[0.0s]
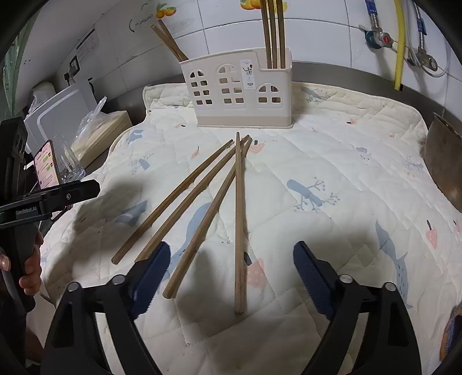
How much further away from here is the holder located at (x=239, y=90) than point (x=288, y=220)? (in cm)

9.1 centimeters more distance.

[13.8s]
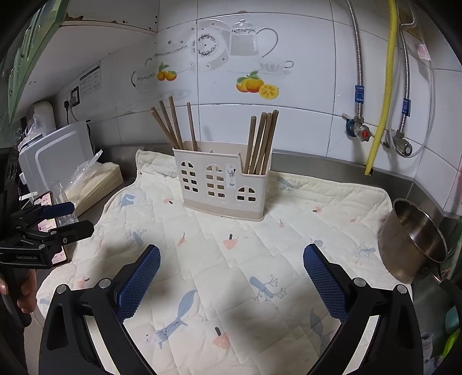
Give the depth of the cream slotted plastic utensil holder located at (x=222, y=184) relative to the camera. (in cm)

32.4 centimeters or so.

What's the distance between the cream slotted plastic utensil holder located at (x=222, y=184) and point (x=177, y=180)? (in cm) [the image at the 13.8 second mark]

The distance is about 18.8 centimeters.

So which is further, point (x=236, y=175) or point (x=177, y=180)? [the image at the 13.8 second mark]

Point (x=177, y=180) lies farther out.

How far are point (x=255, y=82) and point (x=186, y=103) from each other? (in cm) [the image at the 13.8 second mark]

My estimate is 17.9 centimeters.

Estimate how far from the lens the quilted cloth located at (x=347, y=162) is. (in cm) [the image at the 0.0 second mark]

Around 18.9 centimeters.

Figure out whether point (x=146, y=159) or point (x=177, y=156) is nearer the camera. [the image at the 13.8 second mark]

Looks like point (x=177, y=156).

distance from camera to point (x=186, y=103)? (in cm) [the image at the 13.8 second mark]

Maybe 39.1 centimeters.

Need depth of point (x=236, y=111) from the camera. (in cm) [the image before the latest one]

Its depth is about 27.2 centimeters.

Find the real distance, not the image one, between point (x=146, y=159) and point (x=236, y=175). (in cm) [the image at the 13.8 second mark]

29.7 centimeters

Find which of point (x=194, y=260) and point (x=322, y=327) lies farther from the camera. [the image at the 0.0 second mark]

Point (x=194, y=260) is farther.

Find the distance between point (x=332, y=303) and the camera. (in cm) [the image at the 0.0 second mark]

Maybe 5.7 centimeters.

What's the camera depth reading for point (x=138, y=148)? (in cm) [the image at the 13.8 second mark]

Roughly 47.1 centimeters.

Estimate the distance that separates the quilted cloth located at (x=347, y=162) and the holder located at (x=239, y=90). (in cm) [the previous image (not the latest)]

Estimated: 18.8 centimeters.

